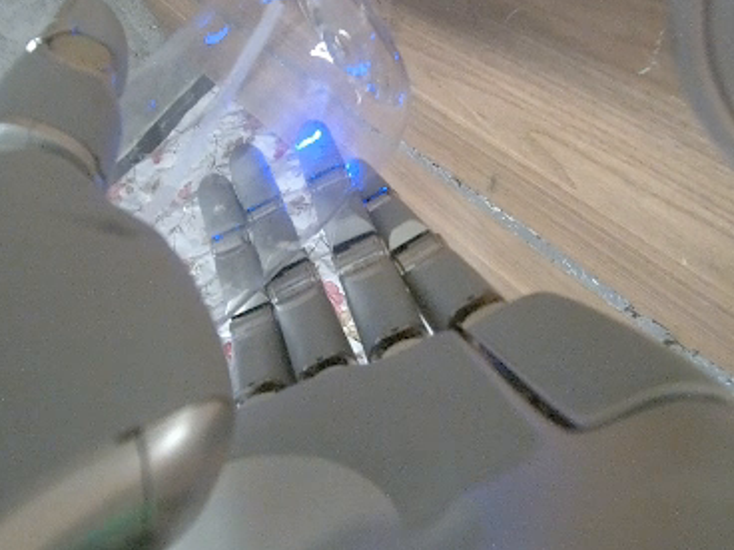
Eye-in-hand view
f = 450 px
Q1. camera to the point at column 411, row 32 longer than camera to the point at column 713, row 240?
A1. Yes

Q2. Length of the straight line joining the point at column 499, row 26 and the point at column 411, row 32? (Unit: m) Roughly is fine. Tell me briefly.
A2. That's roughly 0.07 meters.

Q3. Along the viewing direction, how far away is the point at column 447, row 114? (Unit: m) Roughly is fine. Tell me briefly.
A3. Around 0.30 meters.

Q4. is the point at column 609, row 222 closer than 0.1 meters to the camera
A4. No

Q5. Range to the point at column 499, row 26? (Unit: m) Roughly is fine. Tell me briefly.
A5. Looks like 0.21 meters.

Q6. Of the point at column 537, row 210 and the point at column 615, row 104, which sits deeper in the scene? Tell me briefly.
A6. It's the point at column 537, row 210.

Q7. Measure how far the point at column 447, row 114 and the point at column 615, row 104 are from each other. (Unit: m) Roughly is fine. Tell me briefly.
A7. Around 0.12 meters.

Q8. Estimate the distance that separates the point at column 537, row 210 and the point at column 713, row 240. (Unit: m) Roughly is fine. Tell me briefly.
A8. ~0.10 meters

